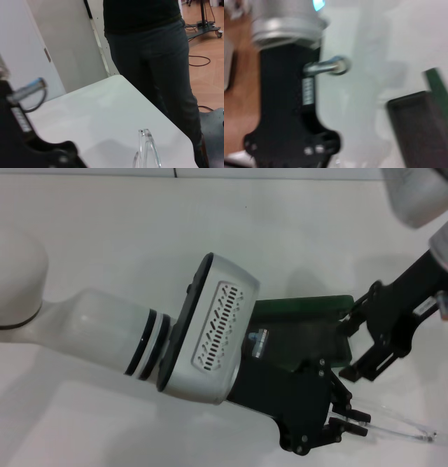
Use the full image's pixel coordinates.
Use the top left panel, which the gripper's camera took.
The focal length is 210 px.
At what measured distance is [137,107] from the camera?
1.649ft

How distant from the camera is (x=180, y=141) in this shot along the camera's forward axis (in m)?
0.374

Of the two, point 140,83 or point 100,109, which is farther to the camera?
point 140,83

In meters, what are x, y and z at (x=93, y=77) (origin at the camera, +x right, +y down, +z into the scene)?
(-0.132, -0.062, 1.761)

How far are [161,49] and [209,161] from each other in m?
0.604

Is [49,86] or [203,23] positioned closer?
[49,86]

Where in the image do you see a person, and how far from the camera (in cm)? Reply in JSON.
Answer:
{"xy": [154, 52], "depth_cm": 84.3}

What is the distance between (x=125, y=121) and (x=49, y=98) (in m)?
0.306

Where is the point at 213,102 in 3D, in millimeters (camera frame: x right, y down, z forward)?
(764, 128, 1592)

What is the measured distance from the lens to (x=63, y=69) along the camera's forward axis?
1.634 metres

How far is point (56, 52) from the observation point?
5.159 ft

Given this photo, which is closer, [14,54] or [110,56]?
[14,54]

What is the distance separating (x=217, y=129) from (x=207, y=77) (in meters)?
0.840

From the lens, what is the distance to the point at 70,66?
1650 mm

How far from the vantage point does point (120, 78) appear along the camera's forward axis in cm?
67.7

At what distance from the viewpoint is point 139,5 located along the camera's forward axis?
0.760 m

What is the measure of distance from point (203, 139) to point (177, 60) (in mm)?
516

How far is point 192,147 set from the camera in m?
0.355
